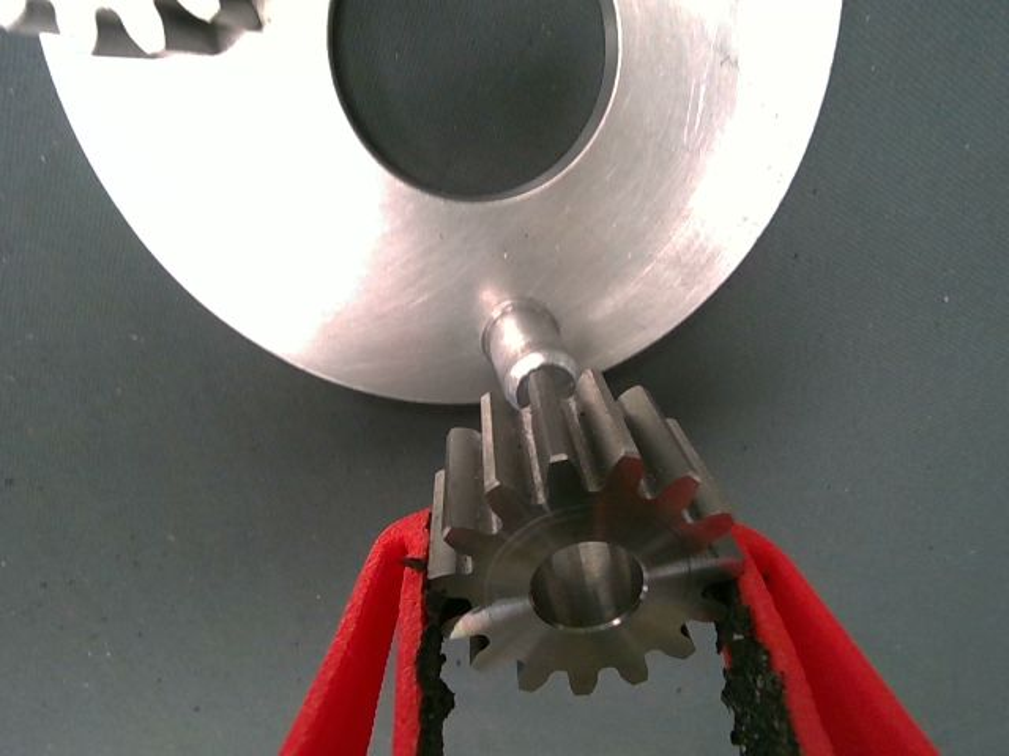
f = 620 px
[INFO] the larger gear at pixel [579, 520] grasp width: 3.8 centimeters
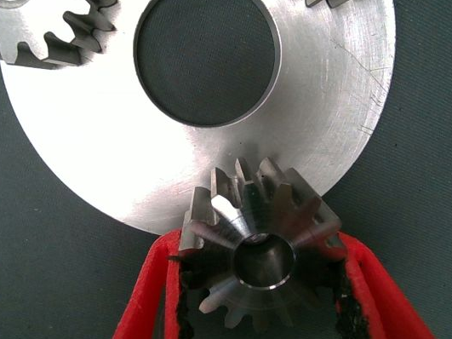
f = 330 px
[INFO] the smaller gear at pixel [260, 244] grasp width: 4.6 centimeters
